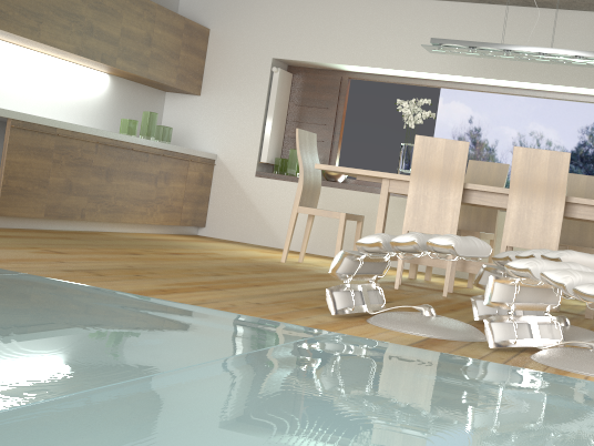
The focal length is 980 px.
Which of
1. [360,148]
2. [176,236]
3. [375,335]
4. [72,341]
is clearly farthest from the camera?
[360,148]

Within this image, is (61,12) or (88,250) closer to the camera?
(88,250)

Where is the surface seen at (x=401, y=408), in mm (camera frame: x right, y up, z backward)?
(270, -477, -2523)

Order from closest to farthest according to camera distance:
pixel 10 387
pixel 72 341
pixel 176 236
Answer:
pixel 10 387, pixel 72 341, pixel 176 236

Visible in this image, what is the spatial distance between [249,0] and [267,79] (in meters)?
0.80

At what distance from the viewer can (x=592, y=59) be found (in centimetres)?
687

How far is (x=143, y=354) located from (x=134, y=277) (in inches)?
81.0

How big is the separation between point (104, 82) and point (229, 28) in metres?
1.46

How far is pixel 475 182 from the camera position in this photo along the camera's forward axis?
800 centimetres

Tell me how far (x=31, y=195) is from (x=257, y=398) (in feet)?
16.3

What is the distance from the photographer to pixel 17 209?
689 centimetres

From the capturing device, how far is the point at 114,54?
817cm

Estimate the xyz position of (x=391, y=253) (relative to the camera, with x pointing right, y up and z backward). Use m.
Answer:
(0.42, -0.13, -4.30)

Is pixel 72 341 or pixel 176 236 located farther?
pixel 176 236

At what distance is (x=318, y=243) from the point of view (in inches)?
361

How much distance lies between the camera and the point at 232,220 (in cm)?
949

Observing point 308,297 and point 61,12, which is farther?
point 61,12

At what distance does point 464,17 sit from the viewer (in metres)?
8.71

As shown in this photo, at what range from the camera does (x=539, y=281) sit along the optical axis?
384 cm

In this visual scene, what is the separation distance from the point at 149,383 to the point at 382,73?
7.22 m

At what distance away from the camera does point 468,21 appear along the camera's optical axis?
343 inches

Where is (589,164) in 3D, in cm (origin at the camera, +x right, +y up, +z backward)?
(262, 52, -870)

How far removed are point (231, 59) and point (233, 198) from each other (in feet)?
4.41
